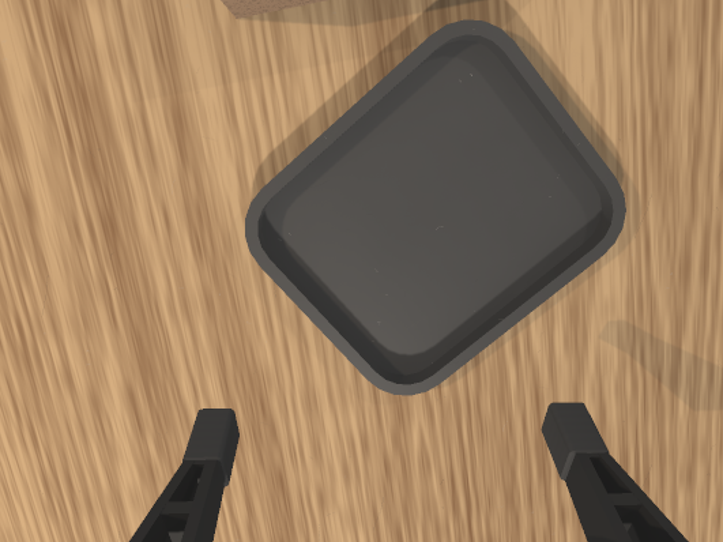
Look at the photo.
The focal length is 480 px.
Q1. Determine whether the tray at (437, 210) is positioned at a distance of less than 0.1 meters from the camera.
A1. No

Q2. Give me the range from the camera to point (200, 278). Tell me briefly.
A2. Estimated at 0.317 meters.

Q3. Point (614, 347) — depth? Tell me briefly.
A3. The camera is 0.338 meters from point (614, 347).

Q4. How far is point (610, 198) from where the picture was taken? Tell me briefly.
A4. Its depth is about 0.295 meters.

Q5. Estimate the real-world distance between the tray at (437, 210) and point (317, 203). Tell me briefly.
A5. Estimated: 0.076 meters.

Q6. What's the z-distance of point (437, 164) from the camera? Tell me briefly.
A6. The depth is 0.300 meters.

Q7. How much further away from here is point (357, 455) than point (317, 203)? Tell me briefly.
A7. I'd say 0.049 meters.

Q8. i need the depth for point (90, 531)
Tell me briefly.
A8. The depth is 0.363 meters.

